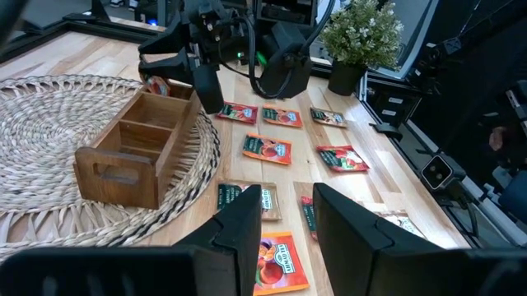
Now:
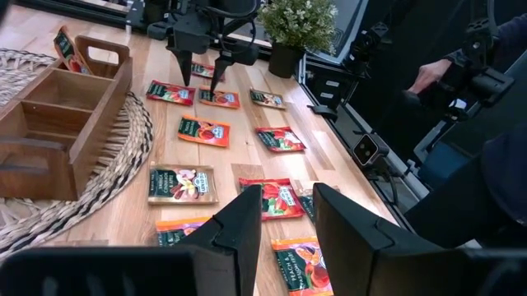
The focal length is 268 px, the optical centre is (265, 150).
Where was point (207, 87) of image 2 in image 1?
[270, 106]
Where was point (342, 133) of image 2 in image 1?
[408, 153]
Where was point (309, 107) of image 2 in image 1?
[371, 125]
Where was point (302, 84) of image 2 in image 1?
[363, 101]
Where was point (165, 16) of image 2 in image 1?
hidden
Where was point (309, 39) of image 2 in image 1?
[371, 57]
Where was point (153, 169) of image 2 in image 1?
[221, 184]
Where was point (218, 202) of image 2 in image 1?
[281, 219]
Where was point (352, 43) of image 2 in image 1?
[417, 57]
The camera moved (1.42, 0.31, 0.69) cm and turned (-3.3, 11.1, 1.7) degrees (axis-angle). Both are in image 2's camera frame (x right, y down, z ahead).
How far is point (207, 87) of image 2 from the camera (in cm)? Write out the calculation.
In image 1: (270, 106)
Lens distortion: small
Without the rotation = (270, 106) rotated by (3.3, -11.1, -1.7) degrees = (216, 90)
Shift in x = 216 − 207 = 9 px, too small to triangulate
Depth by eye ≈ 51.9 cm
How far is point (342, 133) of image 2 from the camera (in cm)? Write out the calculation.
In image 1: (408, 153)
Lens distortion: small
Without the rotation = (408, 153) rotated by (3.3, -11.1, -1.7) degrees = (347, 135)
Shift in x = 347 − 342 = 5 px, too small to triangulate
Depth by eye ≈ 54.5 cm
